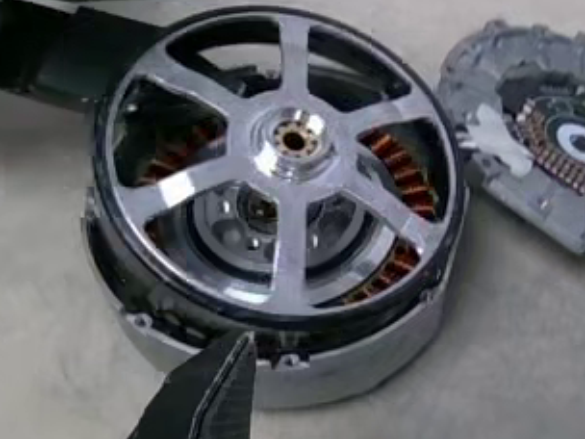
range to the spoked rotor located at (279, 183) (millimeters): 163
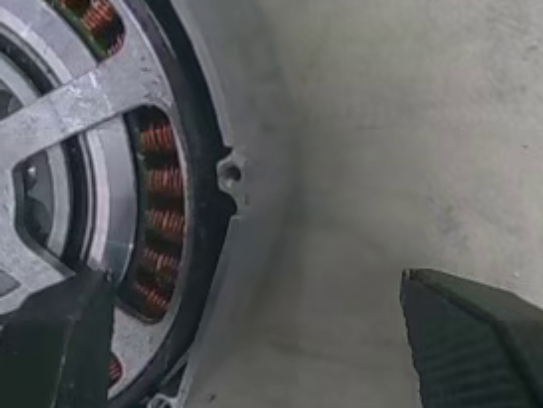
range to pixel (114, 144) (millimeters): 99
